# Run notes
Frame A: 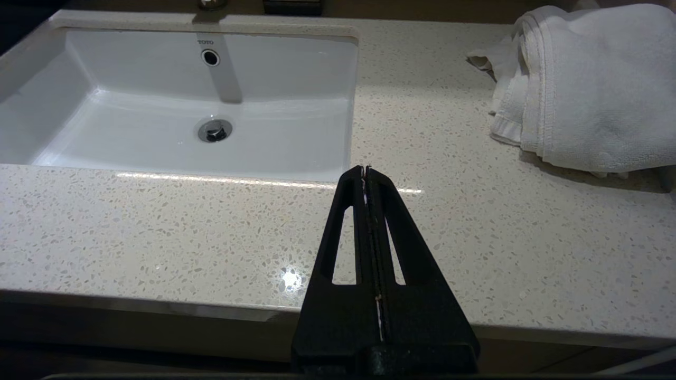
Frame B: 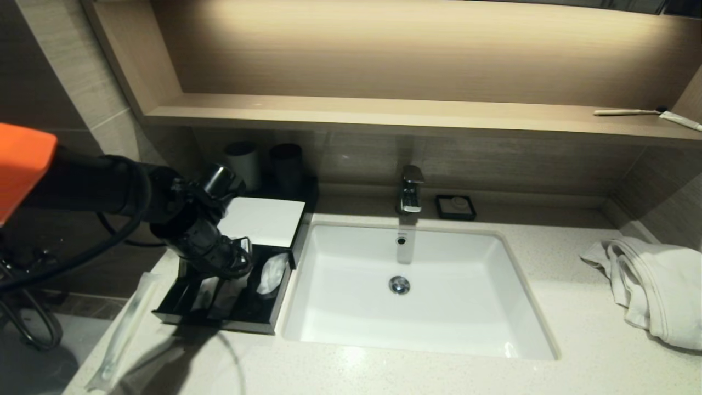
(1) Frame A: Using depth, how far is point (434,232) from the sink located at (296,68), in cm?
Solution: 39 centimetres
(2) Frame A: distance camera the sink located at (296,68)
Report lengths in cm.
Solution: 55 centimetres
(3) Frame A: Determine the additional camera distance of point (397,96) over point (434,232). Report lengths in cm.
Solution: 12 centimetres
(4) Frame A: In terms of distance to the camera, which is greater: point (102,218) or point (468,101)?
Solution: point (468,101)
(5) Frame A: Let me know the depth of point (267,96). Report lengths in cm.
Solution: 59 centimetres
